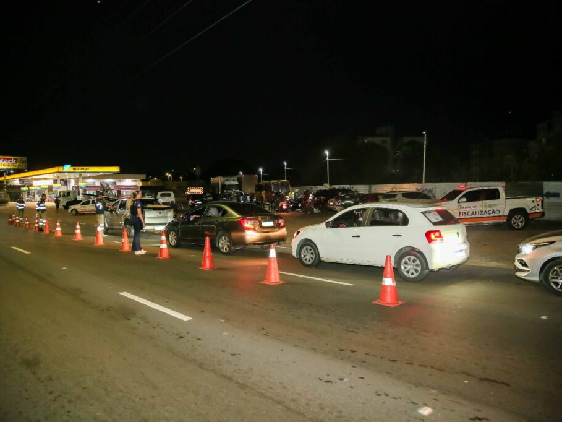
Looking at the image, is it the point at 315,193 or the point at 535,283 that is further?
the point at 315,193

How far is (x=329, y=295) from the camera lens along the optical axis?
8.27 meters

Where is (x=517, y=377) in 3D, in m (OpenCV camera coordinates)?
(2.35, 1.65, 4.68)

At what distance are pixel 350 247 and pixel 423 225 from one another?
169 centimetres

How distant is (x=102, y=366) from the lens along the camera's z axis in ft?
16.5

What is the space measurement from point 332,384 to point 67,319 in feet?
14.1

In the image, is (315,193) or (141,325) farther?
(315,193)

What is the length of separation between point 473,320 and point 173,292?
16.7 feet

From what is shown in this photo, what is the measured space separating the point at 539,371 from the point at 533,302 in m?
3.28

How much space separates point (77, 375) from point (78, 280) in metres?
5.47

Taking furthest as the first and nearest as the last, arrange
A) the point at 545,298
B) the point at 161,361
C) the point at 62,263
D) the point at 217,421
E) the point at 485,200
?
the point at 485,200, the point at 62,263, the point at 545,298, the point at 161,361, the point at 217,421

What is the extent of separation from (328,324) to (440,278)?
4.37 metres

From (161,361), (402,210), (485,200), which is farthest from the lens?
(485,200)

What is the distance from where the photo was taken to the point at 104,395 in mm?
4324

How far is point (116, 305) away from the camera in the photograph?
25.0 feet

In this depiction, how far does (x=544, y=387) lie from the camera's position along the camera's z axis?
14.6ft

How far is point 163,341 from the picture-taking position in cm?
581

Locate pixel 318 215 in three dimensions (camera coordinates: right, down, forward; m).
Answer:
(2.33, 0.29, 29.04)

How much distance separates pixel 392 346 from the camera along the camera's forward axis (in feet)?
18.3

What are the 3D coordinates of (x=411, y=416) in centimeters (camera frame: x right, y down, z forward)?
(108, 170, 391)

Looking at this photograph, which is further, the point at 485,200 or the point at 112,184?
the point at 112,184

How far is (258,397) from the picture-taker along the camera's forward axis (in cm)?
426

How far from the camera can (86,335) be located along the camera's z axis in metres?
6.07
